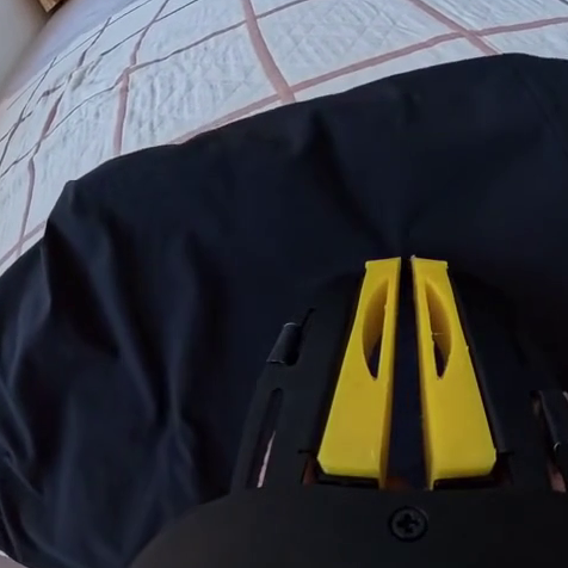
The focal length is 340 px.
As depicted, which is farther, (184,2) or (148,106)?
(184,2)

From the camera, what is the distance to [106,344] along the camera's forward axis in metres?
0.26

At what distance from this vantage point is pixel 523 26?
271mm

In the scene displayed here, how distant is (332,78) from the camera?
327 millimetres

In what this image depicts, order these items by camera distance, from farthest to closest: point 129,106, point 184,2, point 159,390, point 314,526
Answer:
point 184,2 > point 129,106 > point 159,390 > point 314,526

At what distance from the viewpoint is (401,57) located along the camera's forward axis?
30.8cm

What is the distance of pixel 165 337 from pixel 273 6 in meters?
0.53

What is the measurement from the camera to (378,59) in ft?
1.04

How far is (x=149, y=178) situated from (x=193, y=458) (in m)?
0.21

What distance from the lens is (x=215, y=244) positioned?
242 mm

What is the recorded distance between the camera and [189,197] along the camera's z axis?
0.25 meters

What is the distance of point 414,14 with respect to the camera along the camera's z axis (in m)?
0.34

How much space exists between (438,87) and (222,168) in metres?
0.18

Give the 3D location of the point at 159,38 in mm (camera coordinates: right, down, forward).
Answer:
(-274, -446, 532)

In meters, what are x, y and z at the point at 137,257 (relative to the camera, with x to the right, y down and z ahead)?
(-0.118, -0.020, 0.263)

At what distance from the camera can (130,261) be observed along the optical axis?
0.860ft

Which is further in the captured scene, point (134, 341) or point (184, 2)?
point (184, 2)

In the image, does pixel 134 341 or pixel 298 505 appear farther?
pixel 134 341

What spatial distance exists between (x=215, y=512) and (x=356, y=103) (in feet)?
0.85

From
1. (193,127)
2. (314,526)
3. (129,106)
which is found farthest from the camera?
(129,106)

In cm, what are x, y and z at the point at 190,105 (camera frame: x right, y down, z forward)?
(-13.2, -21.9, 39.5)

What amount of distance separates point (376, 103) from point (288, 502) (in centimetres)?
25.4

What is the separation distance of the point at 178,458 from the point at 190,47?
559 millimetres
